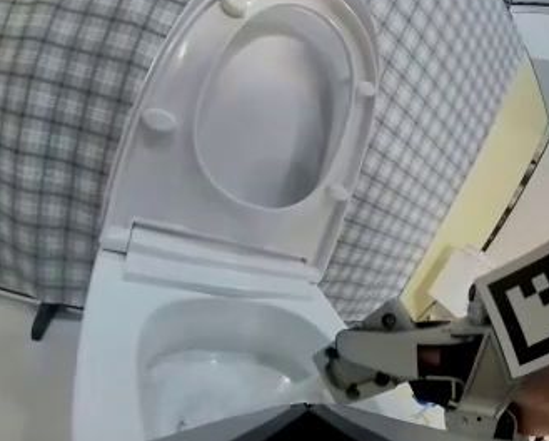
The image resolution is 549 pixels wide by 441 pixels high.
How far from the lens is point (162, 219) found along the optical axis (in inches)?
13.59

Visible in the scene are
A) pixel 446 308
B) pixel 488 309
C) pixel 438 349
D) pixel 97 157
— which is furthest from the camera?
pixel 446 308

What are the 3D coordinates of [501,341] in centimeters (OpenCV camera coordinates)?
(12.7, 6.2, 9.8)

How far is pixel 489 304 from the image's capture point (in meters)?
0.111

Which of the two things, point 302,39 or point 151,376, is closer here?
point 151,376

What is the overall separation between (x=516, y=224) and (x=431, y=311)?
2.952 ft

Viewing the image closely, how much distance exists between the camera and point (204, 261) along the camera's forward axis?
354mm

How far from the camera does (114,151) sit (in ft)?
1.742

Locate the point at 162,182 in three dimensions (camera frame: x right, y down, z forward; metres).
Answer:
(-0.148, -0.053, 0.330)

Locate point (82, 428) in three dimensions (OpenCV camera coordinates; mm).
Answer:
(-135, 131, 112)

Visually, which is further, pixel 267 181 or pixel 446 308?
pixel 446 308

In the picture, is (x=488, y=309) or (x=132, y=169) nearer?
(x=488, y=309)

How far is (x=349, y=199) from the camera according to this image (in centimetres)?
45.2

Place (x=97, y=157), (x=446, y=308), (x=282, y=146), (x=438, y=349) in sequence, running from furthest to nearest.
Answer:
(x=446, y=308)
(x=97, y=157)
(x=282, y=146)
(x=438, y=349)

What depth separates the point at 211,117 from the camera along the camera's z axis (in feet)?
1.263

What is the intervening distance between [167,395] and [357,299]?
94.2 cm

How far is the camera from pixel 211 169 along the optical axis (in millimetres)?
405

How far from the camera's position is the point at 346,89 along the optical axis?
414 mm

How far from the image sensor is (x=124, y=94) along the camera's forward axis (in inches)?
19.66

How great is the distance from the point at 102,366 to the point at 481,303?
0.980ft

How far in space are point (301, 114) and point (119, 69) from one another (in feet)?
1.307

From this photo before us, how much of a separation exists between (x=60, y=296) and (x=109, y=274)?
0.519 m

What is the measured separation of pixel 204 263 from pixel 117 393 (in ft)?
0.710
